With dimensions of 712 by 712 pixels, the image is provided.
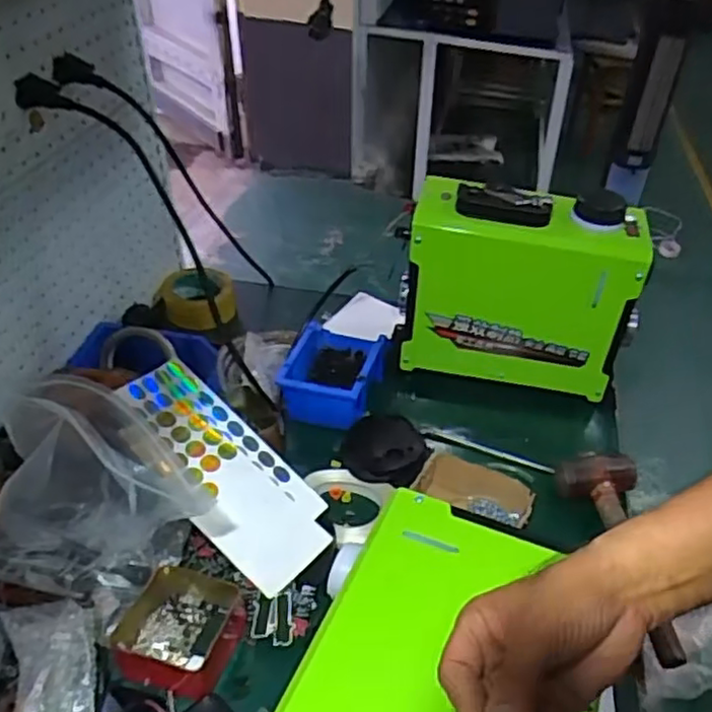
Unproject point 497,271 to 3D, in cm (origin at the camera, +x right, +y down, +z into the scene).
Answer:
(18.6, -10.7, 86.5)

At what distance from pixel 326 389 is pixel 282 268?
1.415 metres

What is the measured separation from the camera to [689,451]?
81.37 inches

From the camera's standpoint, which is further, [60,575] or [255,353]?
[255,353]

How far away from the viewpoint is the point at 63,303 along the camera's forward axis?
0.892 meters

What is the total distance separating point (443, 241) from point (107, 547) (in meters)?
0.519

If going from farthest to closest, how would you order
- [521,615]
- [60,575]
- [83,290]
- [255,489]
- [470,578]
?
1. [83,290]
2. [255,489]
3. [60,575]
4. [470,578]
5. [521,615]

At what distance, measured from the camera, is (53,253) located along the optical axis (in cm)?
85.7

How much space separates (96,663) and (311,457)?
0.360m

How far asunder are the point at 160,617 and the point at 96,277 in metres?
0.467

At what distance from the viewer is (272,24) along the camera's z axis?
249.7 centimetres

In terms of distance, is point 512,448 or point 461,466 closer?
point 461,466

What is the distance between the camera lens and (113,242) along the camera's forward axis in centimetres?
98.7

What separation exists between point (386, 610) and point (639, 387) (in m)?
1.836

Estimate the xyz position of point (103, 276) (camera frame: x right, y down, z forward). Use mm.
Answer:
(-334, -102, 974)

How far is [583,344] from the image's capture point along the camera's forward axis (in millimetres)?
914

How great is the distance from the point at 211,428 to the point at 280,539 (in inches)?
6.15

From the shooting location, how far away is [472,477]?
0.820 m

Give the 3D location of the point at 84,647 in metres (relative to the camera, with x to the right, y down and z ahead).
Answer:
(-0.239, 0.263, 0.617)

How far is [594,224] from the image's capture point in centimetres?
84.5

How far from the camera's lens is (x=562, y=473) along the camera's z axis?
0.824m

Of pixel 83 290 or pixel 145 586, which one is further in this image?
pixel 83 290

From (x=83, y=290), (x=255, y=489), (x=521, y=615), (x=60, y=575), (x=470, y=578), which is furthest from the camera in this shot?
(x=83, y=290)
